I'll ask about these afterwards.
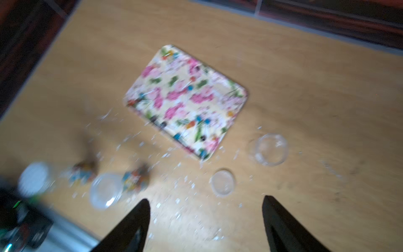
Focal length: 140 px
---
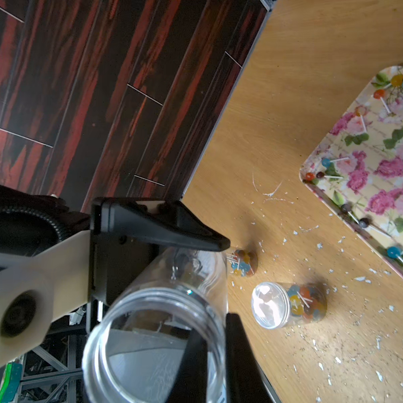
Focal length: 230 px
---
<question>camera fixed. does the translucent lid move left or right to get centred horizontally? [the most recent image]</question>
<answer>left</answer>
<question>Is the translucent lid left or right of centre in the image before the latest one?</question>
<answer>left</answer>
